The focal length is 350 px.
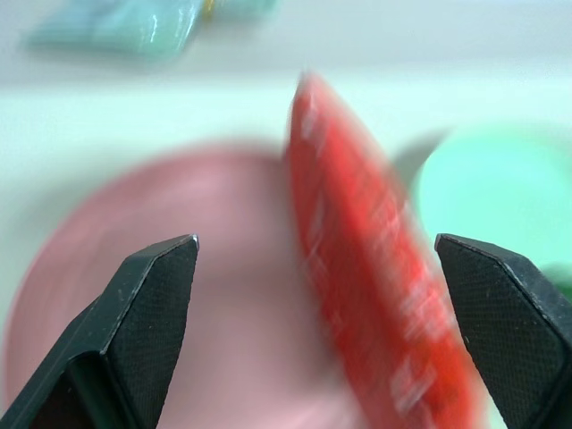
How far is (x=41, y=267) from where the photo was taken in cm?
18.1

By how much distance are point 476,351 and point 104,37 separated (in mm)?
375

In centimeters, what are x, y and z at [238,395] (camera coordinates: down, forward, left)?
(8.7, 16.8, 2.3)

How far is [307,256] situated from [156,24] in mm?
287

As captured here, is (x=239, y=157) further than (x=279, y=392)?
Yes

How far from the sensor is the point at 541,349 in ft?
0.202

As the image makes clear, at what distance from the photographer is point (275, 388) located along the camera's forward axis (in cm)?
17.5

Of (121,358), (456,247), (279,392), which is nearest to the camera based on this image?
(121,358)

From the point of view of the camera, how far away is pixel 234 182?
236 millimetres

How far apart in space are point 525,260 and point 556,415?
0.029 meters

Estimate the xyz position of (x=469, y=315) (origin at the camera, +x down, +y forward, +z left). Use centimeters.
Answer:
(2.4, 8.5, -4.5)

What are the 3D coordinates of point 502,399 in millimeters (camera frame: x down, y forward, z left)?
(38, 72, -45)

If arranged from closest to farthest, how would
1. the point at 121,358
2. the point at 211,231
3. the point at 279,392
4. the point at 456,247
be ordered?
the point at 121,358 < the point at 456,247 < the point at 279,392 < the point at 211,231

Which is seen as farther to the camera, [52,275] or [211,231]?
[211,231]

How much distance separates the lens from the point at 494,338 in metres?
0.075

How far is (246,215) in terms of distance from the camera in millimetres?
228

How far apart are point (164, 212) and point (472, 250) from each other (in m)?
0.180

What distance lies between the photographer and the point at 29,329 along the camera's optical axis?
16.6 cm

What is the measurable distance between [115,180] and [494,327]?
0.702 ft

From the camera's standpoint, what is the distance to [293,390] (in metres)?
0.176

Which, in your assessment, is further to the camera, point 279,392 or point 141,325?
point 279,392

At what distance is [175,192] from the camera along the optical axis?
0.223m
